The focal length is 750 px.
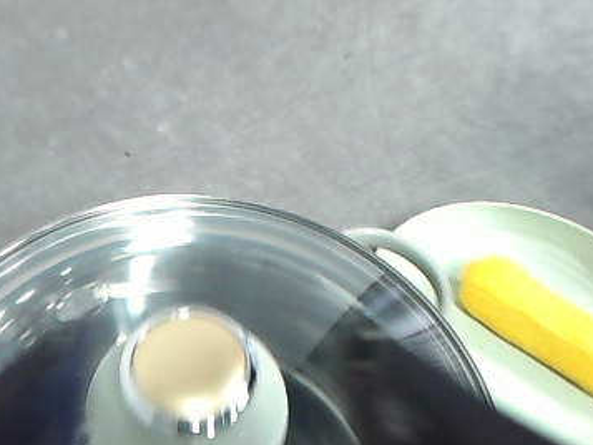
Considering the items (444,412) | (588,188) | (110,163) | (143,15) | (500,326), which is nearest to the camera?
(444,412)

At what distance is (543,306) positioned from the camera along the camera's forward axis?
1.593 ft

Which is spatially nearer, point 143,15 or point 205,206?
point 205,206

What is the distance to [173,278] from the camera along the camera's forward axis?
367 millimetres

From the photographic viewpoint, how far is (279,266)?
1.204ft

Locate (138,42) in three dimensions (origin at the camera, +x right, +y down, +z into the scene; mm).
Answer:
(-145, -166, 678)

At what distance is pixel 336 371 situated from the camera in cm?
35.4

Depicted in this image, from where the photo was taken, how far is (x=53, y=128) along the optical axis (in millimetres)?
591

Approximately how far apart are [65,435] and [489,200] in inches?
20.60

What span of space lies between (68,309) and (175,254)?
0.187ft

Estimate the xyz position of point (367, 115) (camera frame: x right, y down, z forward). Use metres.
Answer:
(0.061, -0.092, 0.650)

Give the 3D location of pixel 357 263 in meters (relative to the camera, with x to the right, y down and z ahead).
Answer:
(0.029, 0.019, 0.360)

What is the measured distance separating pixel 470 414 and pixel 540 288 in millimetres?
418

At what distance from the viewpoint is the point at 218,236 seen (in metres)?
0.369

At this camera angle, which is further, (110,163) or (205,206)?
(110,163)

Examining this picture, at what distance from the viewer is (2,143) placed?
1.879ft

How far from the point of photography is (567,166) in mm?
635

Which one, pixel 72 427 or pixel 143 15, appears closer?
pixel 72 427

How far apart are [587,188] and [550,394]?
20.2 centimetres

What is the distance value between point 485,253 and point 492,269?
2.07 inches

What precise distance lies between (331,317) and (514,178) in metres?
0.313

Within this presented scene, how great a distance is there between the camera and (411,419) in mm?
99

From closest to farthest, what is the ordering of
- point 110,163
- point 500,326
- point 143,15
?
point 500,326
point 110,163
point 143,15
